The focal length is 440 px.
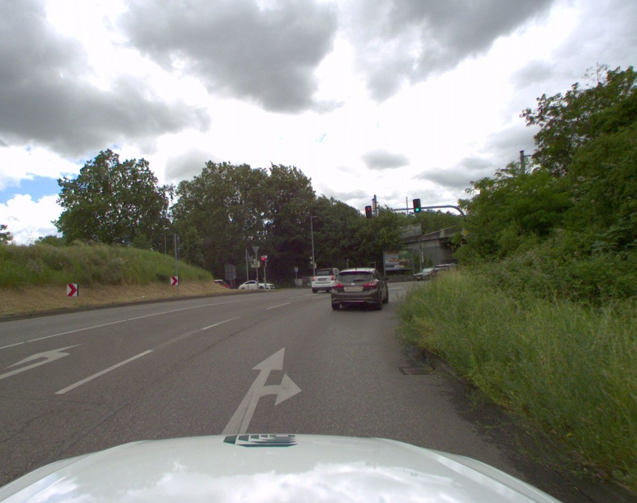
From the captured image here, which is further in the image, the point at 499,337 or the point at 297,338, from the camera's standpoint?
the point at 297,338

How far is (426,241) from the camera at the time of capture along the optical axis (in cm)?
6294

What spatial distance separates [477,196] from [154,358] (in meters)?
25.8

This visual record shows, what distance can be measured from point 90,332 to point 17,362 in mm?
3416

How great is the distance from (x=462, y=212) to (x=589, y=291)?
23.9 m

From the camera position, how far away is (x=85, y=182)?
48.3m

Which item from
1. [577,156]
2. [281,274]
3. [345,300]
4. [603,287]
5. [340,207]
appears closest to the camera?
[603,287]

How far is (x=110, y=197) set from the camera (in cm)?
5118

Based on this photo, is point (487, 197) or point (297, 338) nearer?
point (297, 338)

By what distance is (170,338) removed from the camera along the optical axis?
9.41 m

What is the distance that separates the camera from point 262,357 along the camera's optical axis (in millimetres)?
7540

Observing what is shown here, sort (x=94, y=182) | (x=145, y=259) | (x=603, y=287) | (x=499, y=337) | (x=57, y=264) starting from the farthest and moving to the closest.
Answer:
(x=94, y=182), (x=145, y=259), (x=57, y=264), (x=603, y=287), (x=499, y=337)

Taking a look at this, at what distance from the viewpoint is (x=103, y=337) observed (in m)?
9.31

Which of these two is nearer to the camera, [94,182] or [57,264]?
[57,264]

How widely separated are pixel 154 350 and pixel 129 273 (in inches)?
718

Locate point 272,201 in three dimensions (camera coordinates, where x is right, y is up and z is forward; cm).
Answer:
(-748, 742, 6636)

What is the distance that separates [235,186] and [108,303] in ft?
169

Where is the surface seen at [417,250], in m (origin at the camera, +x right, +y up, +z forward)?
(13.34, 0.14, 64.71)

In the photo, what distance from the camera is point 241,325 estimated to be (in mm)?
11863

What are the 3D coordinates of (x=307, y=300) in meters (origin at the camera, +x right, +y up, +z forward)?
(-0.67, -2.34, 21.24)

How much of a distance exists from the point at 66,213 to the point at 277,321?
1715 inches

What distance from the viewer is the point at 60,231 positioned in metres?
45.5

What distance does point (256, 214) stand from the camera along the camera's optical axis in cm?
6340
